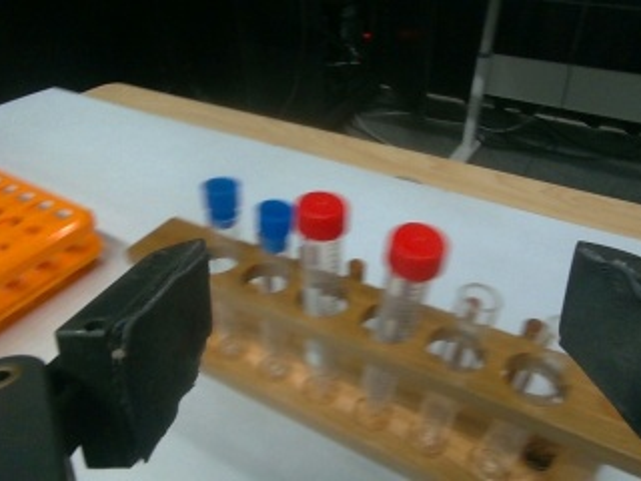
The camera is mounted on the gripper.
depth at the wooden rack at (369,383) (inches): 8.0
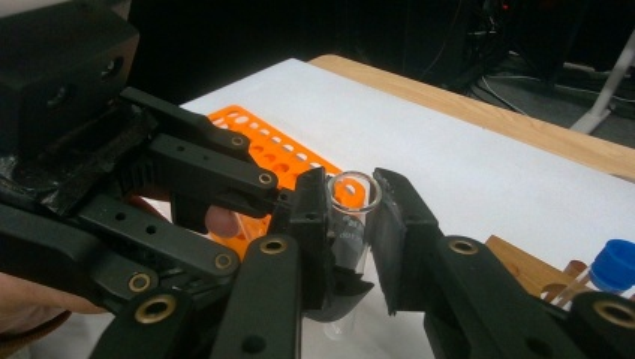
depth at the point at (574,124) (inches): 54.3
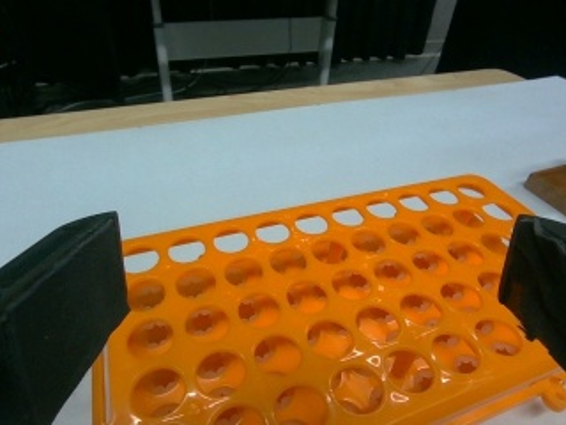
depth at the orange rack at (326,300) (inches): 6.7
